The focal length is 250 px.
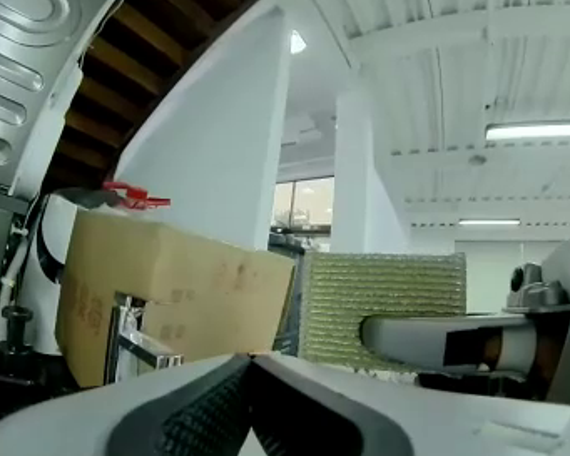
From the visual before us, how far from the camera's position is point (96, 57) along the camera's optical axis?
1102 millimetres

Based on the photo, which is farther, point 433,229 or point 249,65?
point 433,229

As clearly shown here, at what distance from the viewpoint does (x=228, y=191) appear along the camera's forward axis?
1.146 metres

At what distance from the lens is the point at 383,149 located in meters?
3.006

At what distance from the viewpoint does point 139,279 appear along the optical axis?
39.9cm

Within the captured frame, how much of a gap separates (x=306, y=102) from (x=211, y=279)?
106.49 inches

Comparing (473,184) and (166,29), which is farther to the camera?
(473,184)

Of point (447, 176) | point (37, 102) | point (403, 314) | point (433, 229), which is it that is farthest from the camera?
point (433, 229)

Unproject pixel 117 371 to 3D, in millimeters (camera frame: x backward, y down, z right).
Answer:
(-283, 210, -234)

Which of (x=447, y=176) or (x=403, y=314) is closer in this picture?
(x=403, y=314)

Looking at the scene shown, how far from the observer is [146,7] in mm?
1081

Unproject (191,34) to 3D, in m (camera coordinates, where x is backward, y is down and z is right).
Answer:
(-1.323, -1.267, -0.562)

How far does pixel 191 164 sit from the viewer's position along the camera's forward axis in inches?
53.19

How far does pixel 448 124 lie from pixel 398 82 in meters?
0.854

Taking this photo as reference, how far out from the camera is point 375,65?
1881mm

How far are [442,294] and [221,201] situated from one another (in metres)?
1.085

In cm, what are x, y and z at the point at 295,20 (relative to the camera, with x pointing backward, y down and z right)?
(-133.7, -129.6, 10.3)

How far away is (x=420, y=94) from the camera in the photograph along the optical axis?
211.5 centimetres

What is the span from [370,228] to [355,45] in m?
1.340

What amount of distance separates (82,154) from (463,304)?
7.727ft

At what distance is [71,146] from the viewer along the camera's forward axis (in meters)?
1.516

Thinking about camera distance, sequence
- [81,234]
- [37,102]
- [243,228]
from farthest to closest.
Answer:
1. [243,228]
2. [81,234]
3. [37,102]

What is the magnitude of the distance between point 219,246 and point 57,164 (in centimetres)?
211.4
